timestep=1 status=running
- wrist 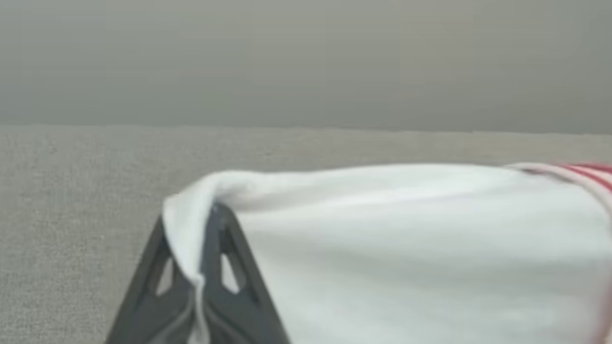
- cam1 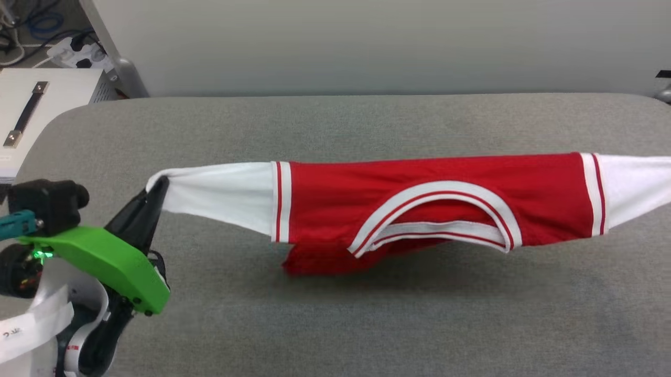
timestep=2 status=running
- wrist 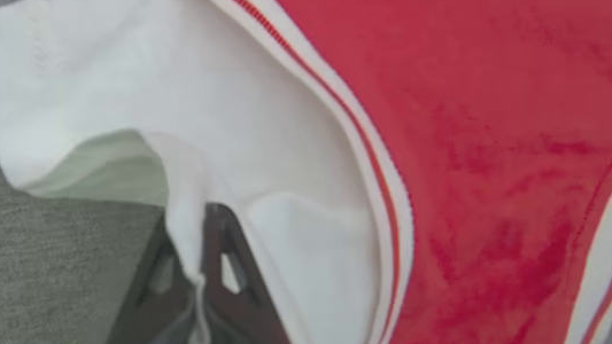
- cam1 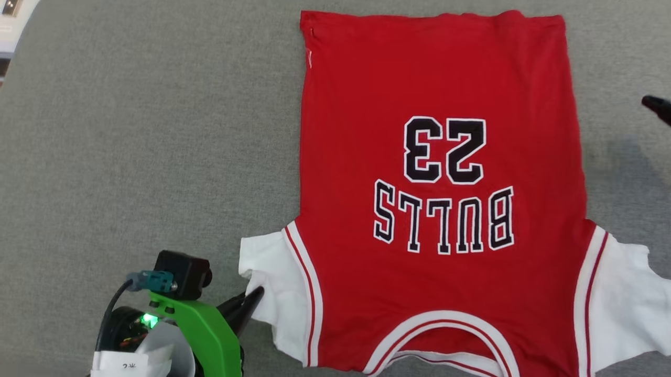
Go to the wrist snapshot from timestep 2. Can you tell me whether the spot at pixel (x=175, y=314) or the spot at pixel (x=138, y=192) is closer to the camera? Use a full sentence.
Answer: Of the spot at pixel (x=175, y=314) and the spot at pixel (x=138, y=192), the one in front from the camera's view is the spot at pixel (x=175, y=314).
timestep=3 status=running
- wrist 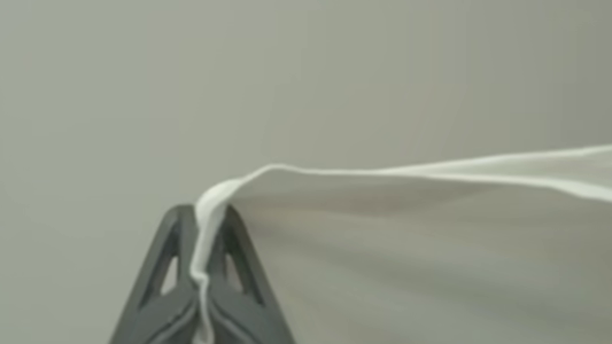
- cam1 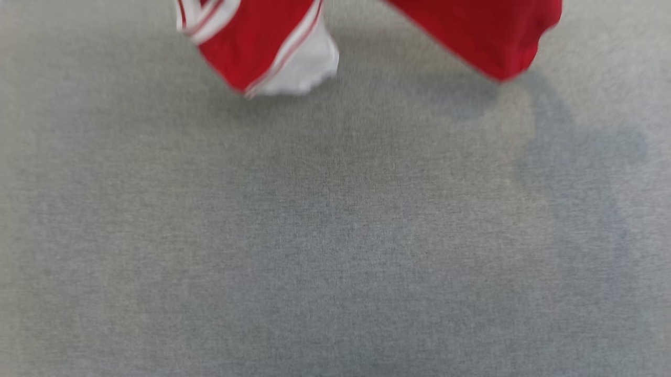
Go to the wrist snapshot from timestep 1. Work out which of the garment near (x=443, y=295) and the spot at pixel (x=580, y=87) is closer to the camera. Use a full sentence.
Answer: The nearer to the camera, of the garment near (x=443, y=295) and the spot at pixel (x=580, y=87), is the garment near (x=443, y=295).
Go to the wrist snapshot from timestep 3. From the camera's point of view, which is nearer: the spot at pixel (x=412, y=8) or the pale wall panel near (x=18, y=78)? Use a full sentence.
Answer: Between the spot at pixel (x=412, y=8) and the pale wall panel near (x=18, y=78), the one more in the foreground is the pale wall panel near (x=18, y=78).
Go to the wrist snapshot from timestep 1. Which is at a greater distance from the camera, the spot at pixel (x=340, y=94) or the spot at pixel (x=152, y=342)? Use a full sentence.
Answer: Given the spot at pixel (x=340, y=94) and the spot at pixel (x=152, y=342), the farther one from the lens is the spot at pixel (x=340, y=94).
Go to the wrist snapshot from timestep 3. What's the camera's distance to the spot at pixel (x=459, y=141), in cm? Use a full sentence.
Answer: In camera coordinates, the spot at pixel (x=459, y=141) has a depth of 47.3 centimetres.
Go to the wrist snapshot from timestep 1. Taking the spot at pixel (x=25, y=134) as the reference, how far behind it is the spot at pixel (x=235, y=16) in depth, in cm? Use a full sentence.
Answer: The additional distance from the camera to the spot at pixel (x=235, y=16), beyond the spot at pixel (x=25, y=134), is 22.4 centimetres.
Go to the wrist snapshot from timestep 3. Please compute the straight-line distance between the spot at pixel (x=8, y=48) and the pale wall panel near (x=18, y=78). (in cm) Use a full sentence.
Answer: The distance separating the spot at pixel (x=8, y=48) and the pale wall panel near (x=18, y=78) is roughly 2.2 centimetres.
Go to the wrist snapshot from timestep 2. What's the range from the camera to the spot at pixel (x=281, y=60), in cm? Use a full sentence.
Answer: Looking through the camera, the spot at pixel (x=281, y=60) is about 15.0 centimetres away.
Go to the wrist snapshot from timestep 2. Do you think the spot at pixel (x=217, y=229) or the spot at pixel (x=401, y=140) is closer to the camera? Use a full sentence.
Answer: Checking the spot at pixel (x=217, y=229) against the spot at pixel (x=401, y=140), the one with less depth is the spot at pixel (x=217, y=229).
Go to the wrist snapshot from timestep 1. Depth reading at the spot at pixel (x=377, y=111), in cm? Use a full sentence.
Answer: The spot at pixel (x=377, y=111) is at a depth of 83.0 centimetres.
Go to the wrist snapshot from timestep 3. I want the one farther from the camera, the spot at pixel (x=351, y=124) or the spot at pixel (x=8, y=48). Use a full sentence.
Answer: Checking the spot at pixel (x=351, y=124) against the spot at pixel (x=8, y=48), the farther from the camera turns out to be the spot at pixel (x=351, y=124).
